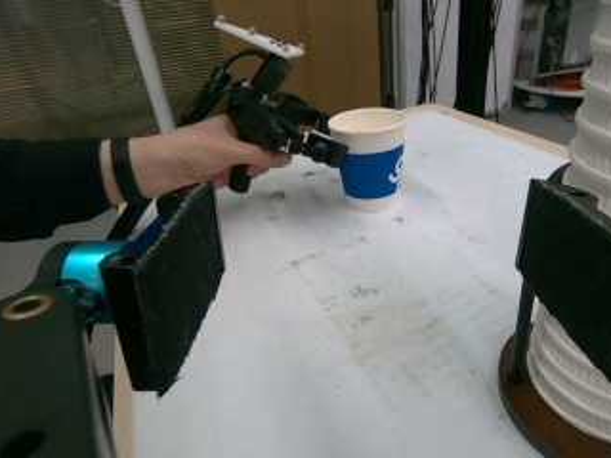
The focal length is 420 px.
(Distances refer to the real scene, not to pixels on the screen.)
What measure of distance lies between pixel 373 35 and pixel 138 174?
190.8 centimetres

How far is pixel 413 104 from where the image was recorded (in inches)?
85.54

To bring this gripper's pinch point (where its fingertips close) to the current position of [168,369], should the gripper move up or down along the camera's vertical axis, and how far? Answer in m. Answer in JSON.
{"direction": "down", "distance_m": 0.021}

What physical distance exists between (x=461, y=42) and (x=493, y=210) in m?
1.263

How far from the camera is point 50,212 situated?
382 millimetres

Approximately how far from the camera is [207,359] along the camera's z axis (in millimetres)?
292

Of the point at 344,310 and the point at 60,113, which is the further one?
the point at 60,113

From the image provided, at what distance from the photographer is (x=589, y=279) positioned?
0.259 ft

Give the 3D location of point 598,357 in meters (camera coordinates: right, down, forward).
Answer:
(0.058, 0.025, 0.077)

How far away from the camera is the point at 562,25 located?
9.503 feet

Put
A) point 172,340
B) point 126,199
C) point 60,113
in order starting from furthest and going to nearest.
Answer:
1. point 60,113
2. point 126,199
3. point 172,340

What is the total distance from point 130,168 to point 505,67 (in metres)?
2.464

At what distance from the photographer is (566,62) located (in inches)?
118.03

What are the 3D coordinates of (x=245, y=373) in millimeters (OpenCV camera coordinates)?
(-39, 95, 276)

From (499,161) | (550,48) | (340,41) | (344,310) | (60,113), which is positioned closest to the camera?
(344,310)

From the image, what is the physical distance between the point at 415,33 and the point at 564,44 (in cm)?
176.7

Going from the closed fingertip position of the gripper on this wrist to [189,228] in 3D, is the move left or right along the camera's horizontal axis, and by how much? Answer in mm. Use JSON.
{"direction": "left", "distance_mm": 42}

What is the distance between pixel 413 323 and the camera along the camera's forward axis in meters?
0.291

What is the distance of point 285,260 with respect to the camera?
381mm

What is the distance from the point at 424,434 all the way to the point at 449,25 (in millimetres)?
1685

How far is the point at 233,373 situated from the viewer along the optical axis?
278 millimetres

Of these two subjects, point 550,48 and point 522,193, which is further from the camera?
point 550,48

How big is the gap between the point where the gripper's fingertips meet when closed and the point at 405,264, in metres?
0.251

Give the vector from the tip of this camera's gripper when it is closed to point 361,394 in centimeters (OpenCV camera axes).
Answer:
(1.7, 9.3, 13.7)

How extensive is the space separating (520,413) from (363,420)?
0.276 feet

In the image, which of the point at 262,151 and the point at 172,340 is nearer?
the point at 172,340

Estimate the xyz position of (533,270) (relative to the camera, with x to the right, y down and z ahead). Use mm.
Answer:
(58, 10, 100)
